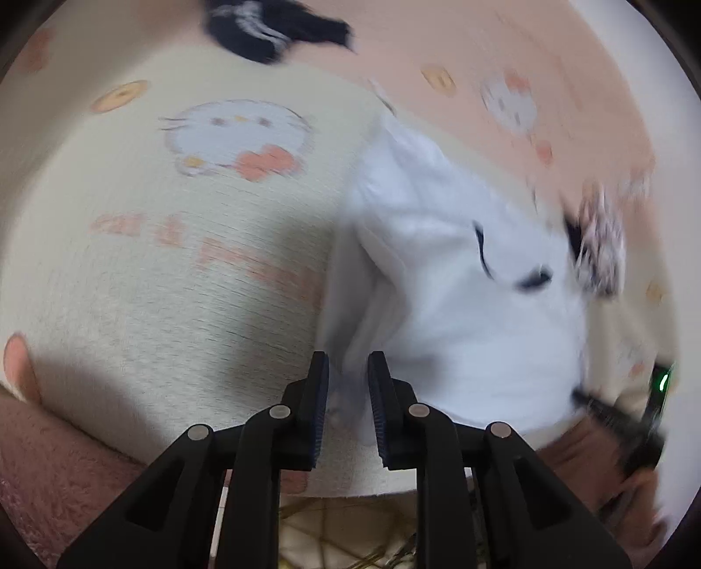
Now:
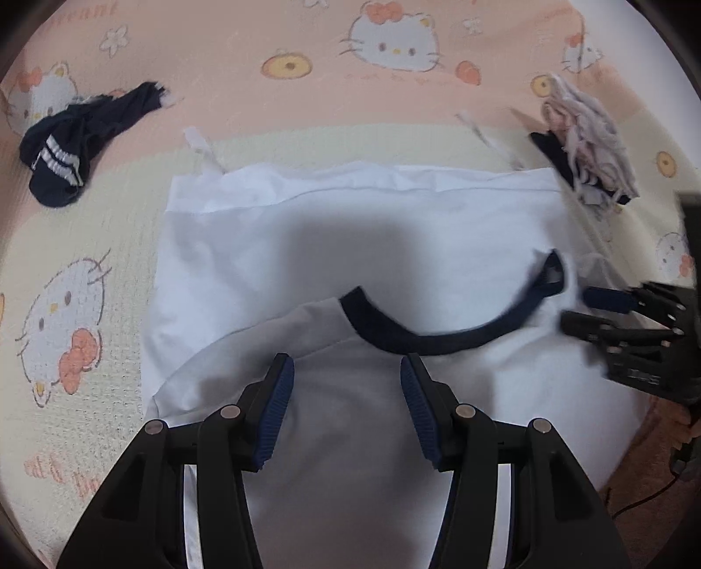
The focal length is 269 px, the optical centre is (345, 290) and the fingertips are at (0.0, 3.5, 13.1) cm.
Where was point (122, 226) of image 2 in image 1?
[329, 108]
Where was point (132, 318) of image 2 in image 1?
[336, 165]
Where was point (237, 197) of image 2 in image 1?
[416, 147]
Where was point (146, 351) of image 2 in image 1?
[350, 189]
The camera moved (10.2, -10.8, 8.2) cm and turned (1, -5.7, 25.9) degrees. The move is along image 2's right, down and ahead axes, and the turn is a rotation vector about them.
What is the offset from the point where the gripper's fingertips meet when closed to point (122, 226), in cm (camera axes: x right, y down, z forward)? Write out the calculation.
In image 1: (329, 108)
Lens distortion: too large to triangulate
Estimated depth ≈ 15.0 cm
Right of the camera ≈ -17.3 cm
Down from the camera ≈ -5.0 cm
From the fingertips = (right, down, depth) - fingertips = (-17.3, -5.0, 15.0) - (0.0, 3.5, 13.1) = (-17.3, -8.5, 1.9) cm
Between the fingers? no
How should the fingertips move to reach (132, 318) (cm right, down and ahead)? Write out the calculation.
In image 1: (336, 165)
Lens distortion: too large to triangulate
Estimated depth ≈ 12.4 cm
Right of the camera ≈ -12.9 cm
Down from the camera ≈ 1.7 cm
From the fingertips = (right, down, depth) - fingertips = (-12.9, 1.7, 12.4) - (0.0, 3.5, 13.1) = (-12.9, -1.8, -0.7) cm
Between the fingers? no
